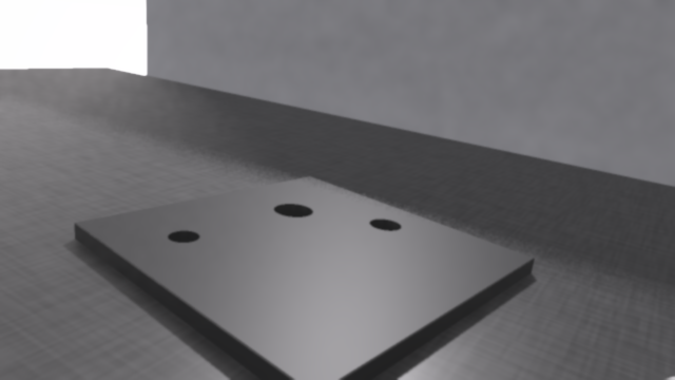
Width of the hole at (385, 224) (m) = 0.02
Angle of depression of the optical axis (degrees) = 17
